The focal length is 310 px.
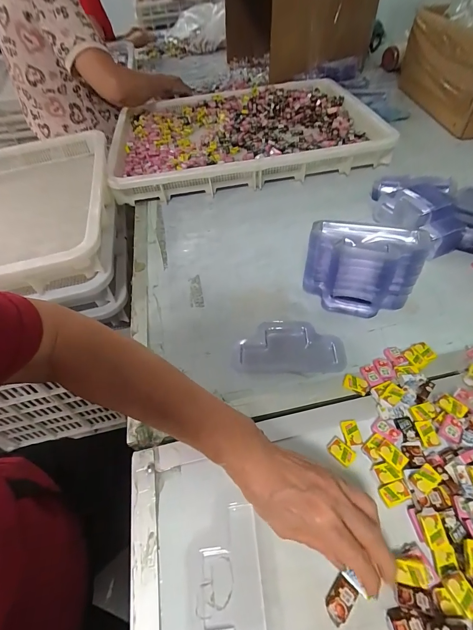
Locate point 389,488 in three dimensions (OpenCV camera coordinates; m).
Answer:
(0.147, 0.167, 0.300)

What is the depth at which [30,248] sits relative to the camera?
0.587 m

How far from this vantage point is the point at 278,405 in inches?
14.55

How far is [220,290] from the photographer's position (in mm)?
503

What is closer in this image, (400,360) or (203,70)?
(400,360)

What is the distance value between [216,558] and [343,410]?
7.65 inches

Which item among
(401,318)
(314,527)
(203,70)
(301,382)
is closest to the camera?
(314,527)

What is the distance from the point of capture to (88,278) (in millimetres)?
539

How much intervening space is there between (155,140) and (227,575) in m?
0.881

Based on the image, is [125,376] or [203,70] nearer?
[125,376]

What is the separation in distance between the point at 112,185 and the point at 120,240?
11.0 centimetres

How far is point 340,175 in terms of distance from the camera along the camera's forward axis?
0.699 meters

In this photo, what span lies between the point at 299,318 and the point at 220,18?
5.239ft

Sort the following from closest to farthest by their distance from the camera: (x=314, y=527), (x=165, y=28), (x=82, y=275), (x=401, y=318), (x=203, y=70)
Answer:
(x=314, y=527) → (x=401, y=318) → (x=82, y=275) → (x=203, y=70) → (x=165, y=28)

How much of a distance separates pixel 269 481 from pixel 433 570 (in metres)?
0.157

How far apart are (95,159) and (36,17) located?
1.052ft

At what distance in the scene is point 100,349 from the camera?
0.903 ft

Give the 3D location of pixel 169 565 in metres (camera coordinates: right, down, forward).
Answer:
(-0.061, 0.227, 0.283)

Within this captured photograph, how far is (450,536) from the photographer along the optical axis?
268 mm

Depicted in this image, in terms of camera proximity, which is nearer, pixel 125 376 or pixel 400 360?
pixel 125 376

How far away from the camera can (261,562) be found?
0.918 ft

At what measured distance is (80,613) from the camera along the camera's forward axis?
0.339m

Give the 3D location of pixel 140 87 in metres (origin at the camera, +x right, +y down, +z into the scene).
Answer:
(-0.231, -0.548, 0.753)
